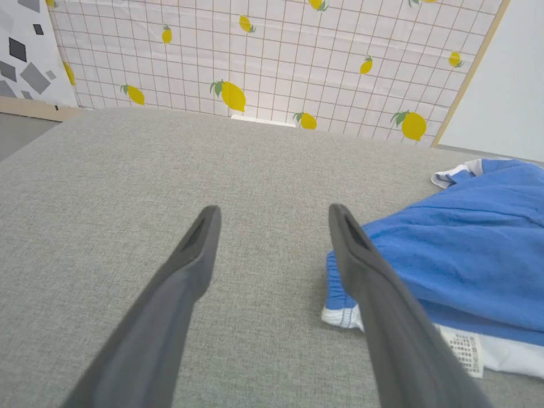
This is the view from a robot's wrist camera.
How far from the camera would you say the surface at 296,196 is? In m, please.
Approx. 0.280 m.
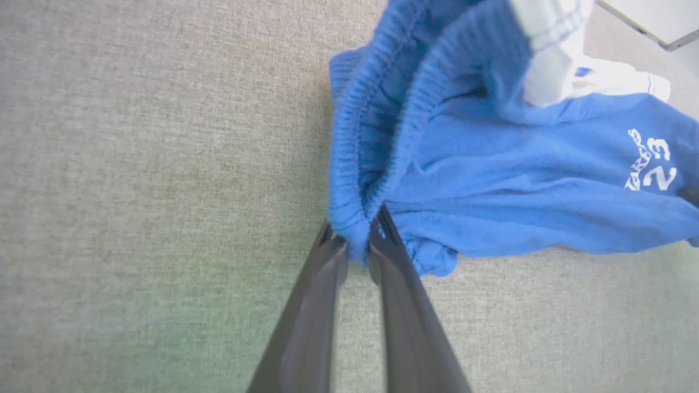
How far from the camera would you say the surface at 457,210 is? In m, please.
Approx. 0.136 m.
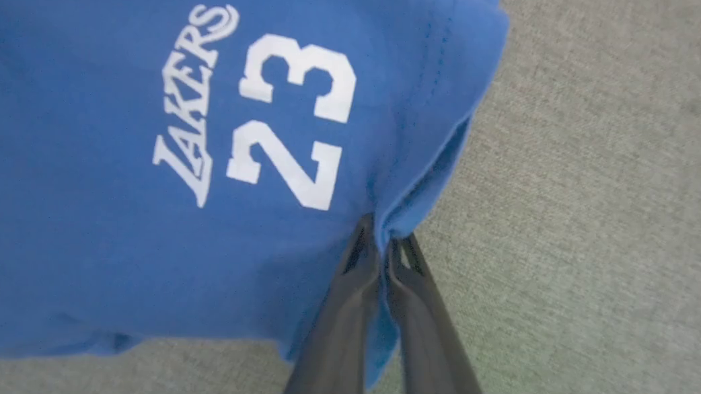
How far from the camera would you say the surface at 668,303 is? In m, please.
Approx. 0.096 m.
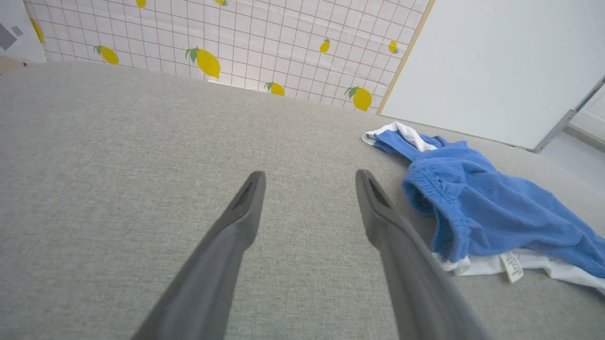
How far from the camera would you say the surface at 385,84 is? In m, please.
Approx. 0.881 m.
